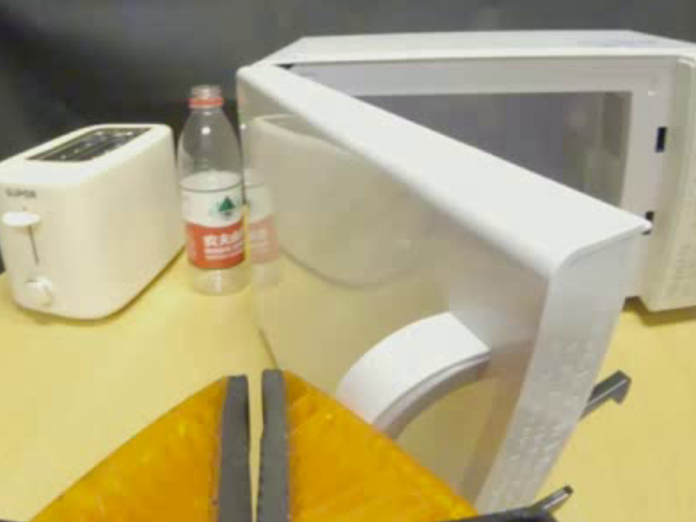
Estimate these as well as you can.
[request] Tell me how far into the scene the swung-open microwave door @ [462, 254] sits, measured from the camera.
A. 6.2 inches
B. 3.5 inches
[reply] A
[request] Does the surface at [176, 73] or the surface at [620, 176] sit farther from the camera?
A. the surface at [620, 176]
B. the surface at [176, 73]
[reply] B
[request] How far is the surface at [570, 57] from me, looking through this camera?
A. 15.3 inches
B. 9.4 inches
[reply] A
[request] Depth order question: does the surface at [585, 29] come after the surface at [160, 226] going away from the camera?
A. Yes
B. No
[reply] A
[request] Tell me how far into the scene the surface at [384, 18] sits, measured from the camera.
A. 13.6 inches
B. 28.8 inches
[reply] B
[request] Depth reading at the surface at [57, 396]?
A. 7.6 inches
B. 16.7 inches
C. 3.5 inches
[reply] B
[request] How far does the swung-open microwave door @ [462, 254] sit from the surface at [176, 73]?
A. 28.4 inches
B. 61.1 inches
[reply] A
